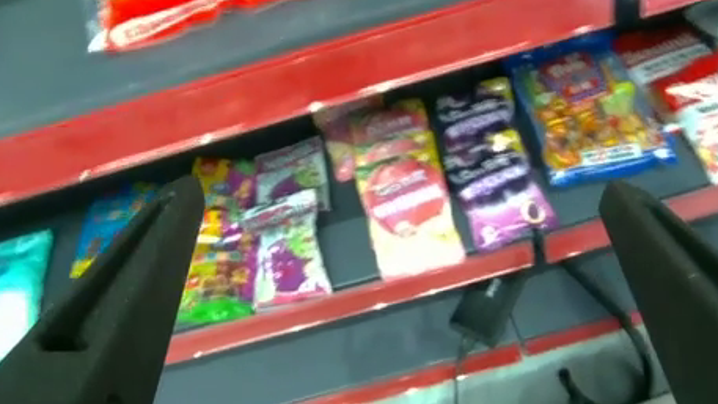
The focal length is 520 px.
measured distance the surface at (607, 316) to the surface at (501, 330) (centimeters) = 21.1
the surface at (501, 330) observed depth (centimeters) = 98.3
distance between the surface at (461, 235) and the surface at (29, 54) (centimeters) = 50.3
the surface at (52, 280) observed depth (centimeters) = 77.0
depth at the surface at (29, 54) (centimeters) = 36.7
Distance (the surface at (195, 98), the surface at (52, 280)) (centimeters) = 59.7
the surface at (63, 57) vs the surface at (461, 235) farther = surface at (461, 235)
